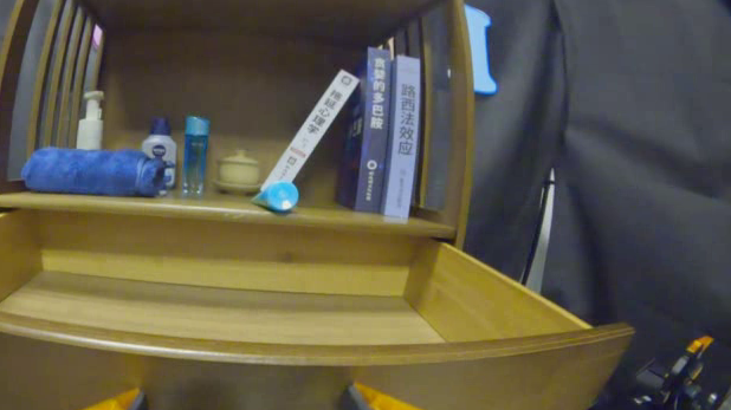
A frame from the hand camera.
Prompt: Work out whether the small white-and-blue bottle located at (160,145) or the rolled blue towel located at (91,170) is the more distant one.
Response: the small white-and-blue bottle

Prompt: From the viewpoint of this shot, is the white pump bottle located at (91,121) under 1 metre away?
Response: yes

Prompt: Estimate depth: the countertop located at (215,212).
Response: approximately 0.359 metres

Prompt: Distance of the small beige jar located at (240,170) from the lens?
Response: approximately 0.600 metres

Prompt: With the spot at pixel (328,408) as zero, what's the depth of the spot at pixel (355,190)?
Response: approximately 0.408 metres

